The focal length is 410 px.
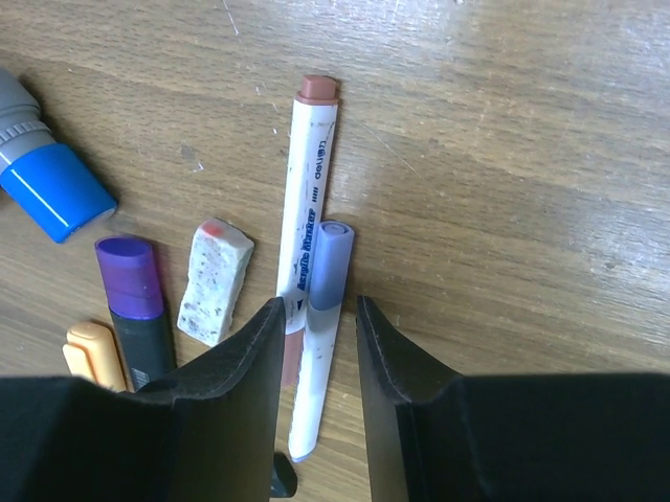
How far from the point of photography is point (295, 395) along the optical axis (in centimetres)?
17.7

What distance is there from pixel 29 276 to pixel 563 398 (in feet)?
0.868

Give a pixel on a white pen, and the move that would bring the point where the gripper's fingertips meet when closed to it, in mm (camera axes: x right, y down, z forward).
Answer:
(312, 157), offset (-2, -49, -23)

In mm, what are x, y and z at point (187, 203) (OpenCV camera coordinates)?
(-59, -20, 162)

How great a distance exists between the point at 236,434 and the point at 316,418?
0.379ft

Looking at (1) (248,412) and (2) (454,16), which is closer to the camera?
(1) (248,412)

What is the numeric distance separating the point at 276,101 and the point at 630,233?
0.365 feet

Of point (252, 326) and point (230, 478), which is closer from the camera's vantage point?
point (230, 478)

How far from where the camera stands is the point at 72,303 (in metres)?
0.218

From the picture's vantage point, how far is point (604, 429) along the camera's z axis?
3.1 cm

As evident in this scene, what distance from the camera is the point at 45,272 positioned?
21.4cm

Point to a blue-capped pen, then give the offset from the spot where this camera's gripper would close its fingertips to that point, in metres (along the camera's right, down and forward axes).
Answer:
[330, 261], offset (0.004, -0.017, -0.011)

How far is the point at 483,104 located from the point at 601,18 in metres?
0.031

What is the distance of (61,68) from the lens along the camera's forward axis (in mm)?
154

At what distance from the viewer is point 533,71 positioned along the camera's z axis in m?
0.104

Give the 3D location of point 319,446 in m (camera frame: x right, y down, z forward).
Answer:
(-0.009, 0.094, 0.198)

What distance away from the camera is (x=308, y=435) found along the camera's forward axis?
183 mm

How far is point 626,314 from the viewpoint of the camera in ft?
0.402

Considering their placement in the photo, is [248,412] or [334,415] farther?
[334,415]

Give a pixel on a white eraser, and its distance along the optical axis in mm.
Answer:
[216,280], 157 mm
